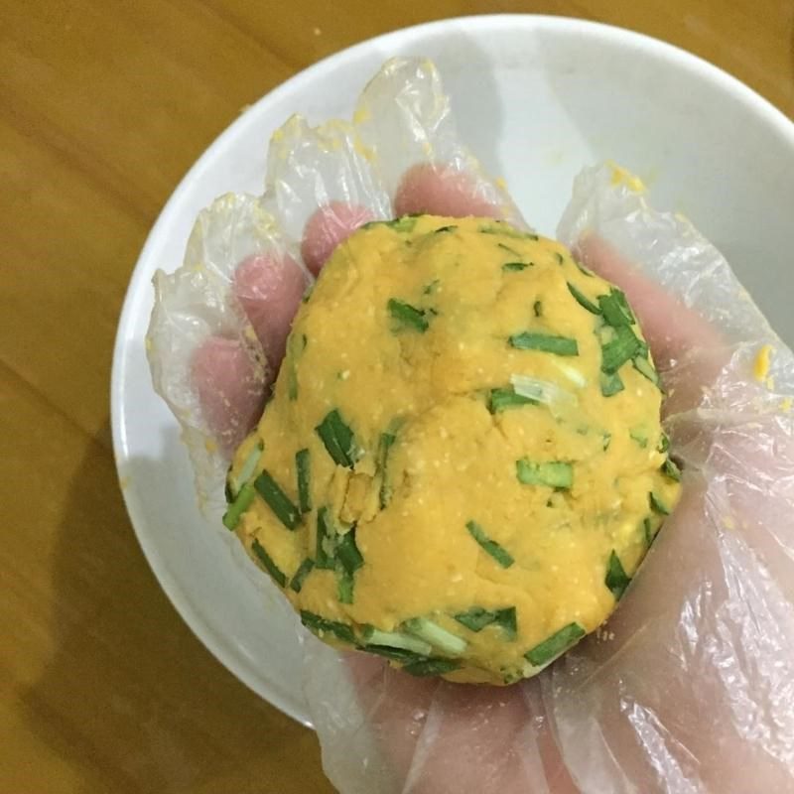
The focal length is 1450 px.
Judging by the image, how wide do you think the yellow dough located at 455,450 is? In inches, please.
Something like 3.5 inches.

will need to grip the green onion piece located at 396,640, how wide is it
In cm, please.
Just about 0.3 centimetres.

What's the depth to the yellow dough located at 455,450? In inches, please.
It's roughly 10.9 inches from the lens.

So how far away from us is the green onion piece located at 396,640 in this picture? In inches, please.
Looks like 11.2 inches.

